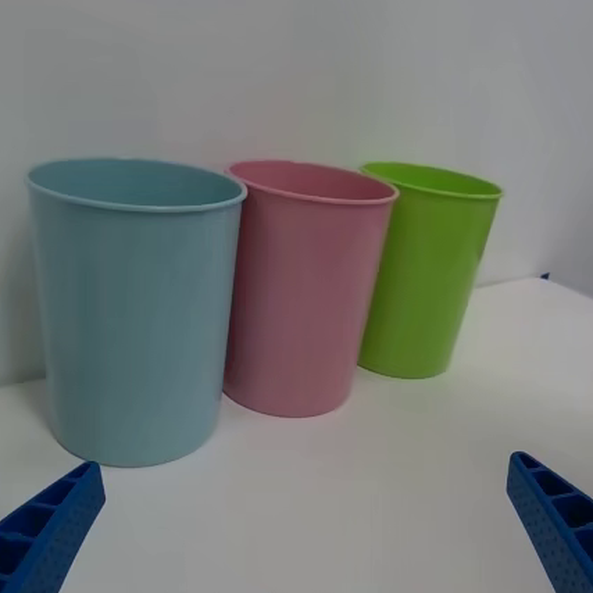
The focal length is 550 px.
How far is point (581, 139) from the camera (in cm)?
93.2
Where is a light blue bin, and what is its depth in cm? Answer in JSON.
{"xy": [135, 286], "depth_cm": 38.5}
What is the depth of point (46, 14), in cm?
42.5
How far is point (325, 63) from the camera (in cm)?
58.2
